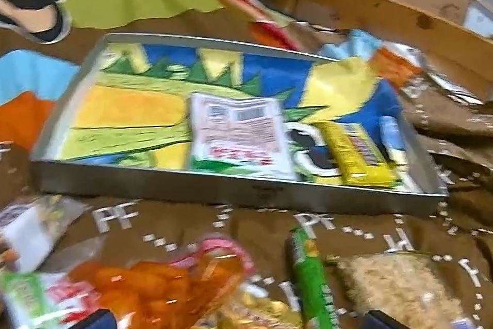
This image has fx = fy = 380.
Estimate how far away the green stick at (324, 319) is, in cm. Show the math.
Physical size ≈ 2.1 cm
Edge pixels: (303, 324), (337, 317)
Size in the image = √((337 - 303)² + (324 - 317)²) = 35 px
Depth = focal length × physical size / size in the image = 380 × 2.1 / 35 = 22.8 cm
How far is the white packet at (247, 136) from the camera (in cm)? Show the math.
Physical size ≈ 9.4 cm
Edge pixels: (191, 132), (289, 140)
Size in the image = √((289 - 191)² + (140 - 132)²) = 98 px
Depth = focal length × physical size / size in the image = 380 × 9.4 / 98 = 36.4 cm
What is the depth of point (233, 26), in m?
0.484
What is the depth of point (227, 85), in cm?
43.4
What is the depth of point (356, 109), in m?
0.441
